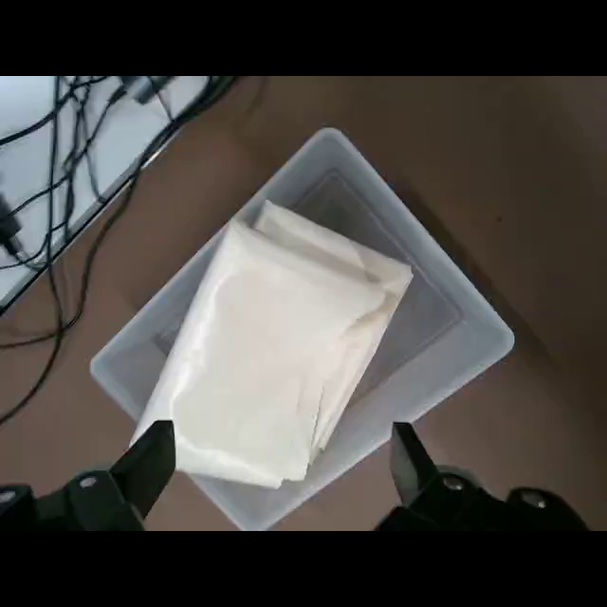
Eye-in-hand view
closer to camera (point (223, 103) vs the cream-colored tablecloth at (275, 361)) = the cream-colored tablecloth at (275, 361)
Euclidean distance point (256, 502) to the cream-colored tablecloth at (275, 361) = 0.188 m
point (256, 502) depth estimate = 0.407 m
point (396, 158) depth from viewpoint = 0.382 m
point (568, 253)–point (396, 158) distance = 0.204 m
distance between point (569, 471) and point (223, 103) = 0.568 m
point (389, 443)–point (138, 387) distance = 0.294 m
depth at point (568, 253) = 0.378 m
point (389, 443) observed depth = 0.443 m
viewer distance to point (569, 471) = 0.421 m
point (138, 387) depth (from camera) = 0.390 m
